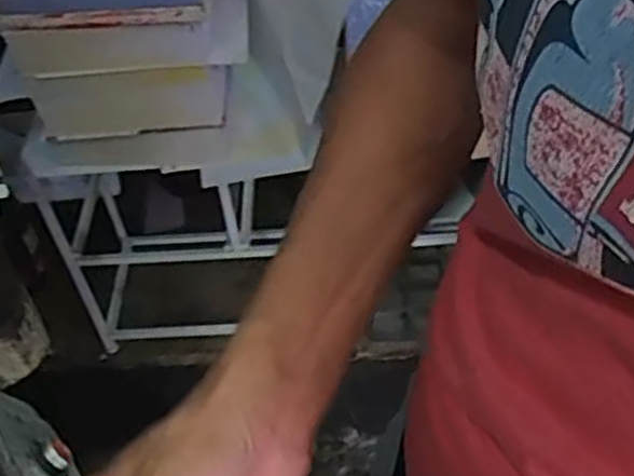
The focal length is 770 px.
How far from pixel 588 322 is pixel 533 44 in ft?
0.344

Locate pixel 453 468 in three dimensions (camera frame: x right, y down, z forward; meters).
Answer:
(0.060, 0.101, 0.338)

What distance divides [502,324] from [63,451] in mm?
447

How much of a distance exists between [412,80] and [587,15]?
0.660 ft

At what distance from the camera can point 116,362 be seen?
1.711m

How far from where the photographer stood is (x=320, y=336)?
359mm

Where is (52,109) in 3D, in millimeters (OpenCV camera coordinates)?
(-414, -202, 1213)

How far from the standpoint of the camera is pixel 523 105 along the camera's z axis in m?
0.250

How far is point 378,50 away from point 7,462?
40.1 cm

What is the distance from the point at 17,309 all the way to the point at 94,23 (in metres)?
0.569

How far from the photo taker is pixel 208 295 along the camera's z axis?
1969 millimetres

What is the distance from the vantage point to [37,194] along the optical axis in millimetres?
1842

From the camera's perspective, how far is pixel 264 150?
1.272m

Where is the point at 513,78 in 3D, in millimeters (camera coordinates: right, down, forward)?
(64, -52, 251)

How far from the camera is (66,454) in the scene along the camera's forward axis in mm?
634

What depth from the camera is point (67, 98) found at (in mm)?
1200

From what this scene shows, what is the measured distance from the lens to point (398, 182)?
39.7 cm
